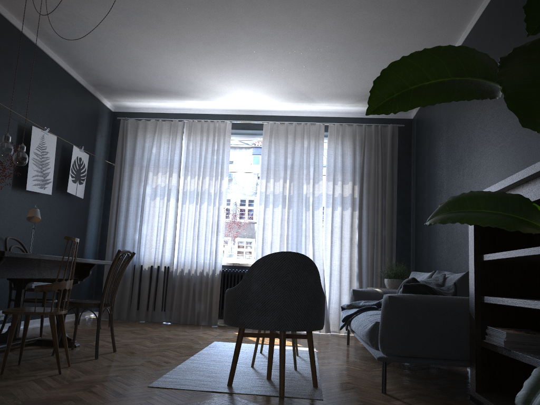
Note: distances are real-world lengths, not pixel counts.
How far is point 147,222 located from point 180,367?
341 centimetres

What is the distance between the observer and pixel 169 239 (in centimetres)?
635

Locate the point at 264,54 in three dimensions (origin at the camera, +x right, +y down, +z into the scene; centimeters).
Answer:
(-5, -165, 497)

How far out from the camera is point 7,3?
14.0ft

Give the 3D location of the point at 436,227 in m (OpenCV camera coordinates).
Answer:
(1.80, 0.19, 5.06)

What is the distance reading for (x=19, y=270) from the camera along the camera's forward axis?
313 centimetres

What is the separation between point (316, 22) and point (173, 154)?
2.95m

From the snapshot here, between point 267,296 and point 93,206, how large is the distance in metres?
4.41

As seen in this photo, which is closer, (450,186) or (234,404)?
(234,404)

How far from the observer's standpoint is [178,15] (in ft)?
14.1

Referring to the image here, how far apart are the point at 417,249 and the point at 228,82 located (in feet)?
10.3

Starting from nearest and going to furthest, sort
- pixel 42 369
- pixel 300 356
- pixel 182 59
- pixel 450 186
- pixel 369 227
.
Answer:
pixel 42 369
pixel 300 356
pixel 450 186
pixel 182 59
pixel 369 227

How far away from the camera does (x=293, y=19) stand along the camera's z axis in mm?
4263

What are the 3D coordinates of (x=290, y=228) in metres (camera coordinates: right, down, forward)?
(0.27, 0.24, 6.17)

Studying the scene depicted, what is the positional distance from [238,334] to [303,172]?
3.70 meters

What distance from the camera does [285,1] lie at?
401cm

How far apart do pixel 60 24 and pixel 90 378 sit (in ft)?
11.4

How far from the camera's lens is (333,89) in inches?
228

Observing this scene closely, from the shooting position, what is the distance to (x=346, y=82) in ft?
18.2

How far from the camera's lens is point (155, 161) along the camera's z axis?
21.3ft

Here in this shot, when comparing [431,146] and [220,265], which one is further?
[220,265]

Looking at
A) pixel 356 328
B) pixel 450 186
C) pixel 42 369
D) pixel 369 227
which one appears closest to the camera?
pixel 42 369

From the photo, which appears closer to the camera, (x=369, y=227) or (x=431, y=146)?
(x=431, y=146)
